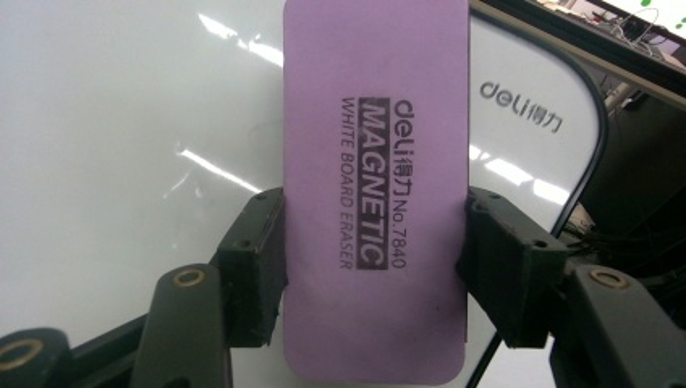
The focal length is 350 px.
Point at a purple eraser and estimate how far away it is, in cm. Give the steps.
Location: (377, 63)
Edges: (285, 192), (466, 192)
Apparent span = 466 - 285 = 181 px
True span ≈ 4.9 cm
Depth = focal length × true span / apparent span = 350 × 4.9 / 181 = 9.5 cm
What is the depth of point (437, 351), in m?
0.097
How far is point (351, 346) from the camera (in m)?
0.099
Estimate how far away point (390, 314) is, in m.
0.097
